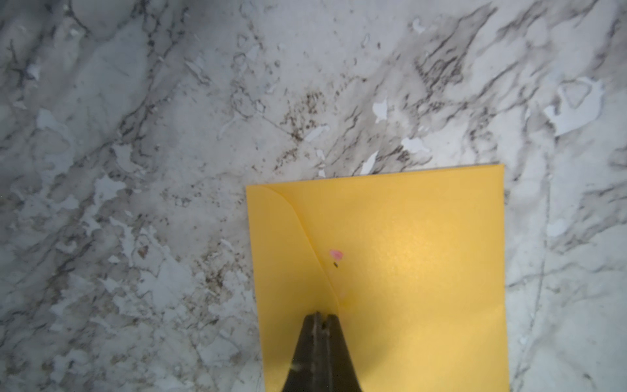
[request] How much should the hand move in the plane perpendicular to the gripper's axis to point right at the yellow envelope at (407, 254)? Answer in inches. Use signs: + is left and up.
[reply] [-1.4, +1.2]
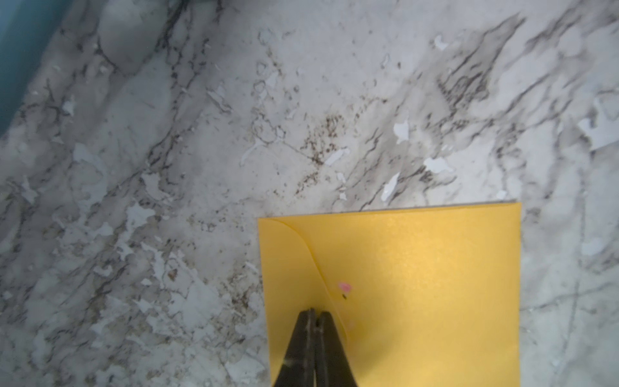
[request] How much should the hand move in the plane perpendicular to the gripper's axis to point right at the yellow envelope at (418, 284)? Answer in inches. Positive means left and up.
[reply] [-1.7, +0.7]
